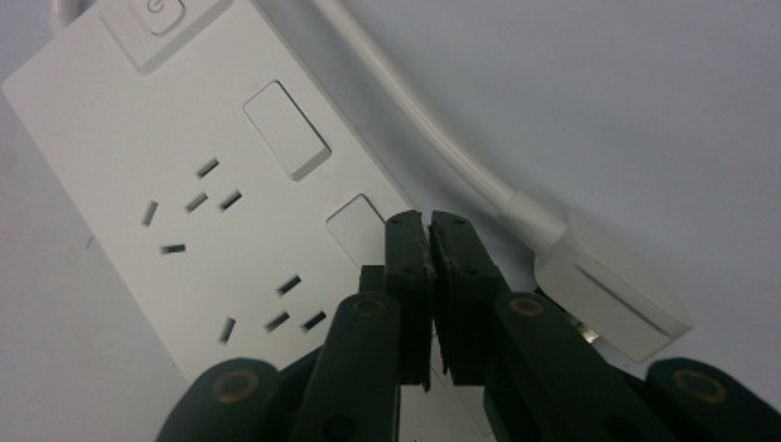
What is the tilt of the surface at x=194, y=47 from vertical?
87 deg
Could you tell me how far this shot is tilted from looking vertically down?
8 deg
